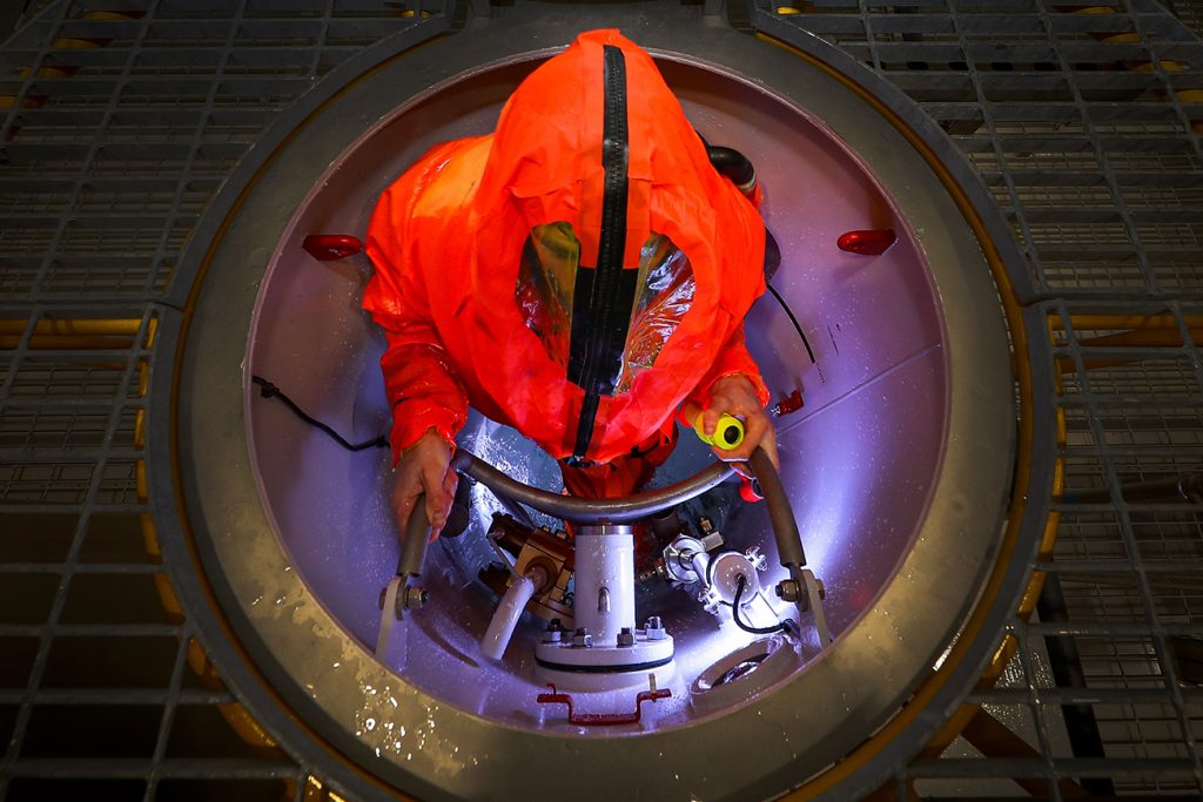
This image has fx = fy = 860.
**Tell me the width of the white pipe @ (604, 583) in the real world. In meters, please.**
0.10

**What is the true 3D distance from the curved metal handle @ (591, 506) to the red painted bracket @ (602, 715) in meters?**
0.31

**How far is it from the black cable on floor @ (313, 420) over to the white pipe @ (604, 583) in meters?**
0.53

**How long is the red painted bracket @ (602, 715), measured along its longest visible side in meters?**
0.19

